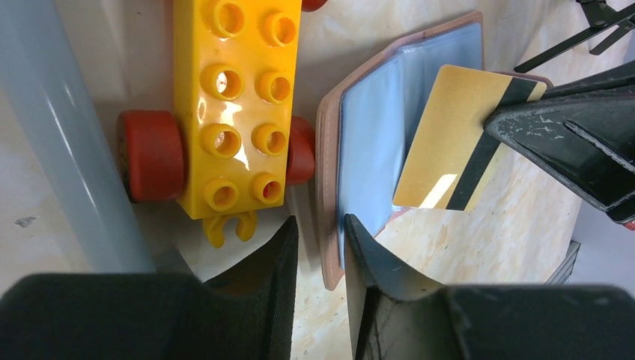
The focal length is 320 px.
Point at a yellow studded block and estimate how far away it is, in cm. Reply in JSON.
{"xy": [234, 34], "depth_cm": 8.2}
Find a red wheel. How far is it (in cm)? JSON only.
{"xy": [150, 145], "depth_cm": 8.3}
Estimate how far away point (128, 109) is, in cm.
9.9
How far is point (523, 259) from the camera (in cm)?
43.2
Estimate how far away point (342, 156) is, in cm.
13.3
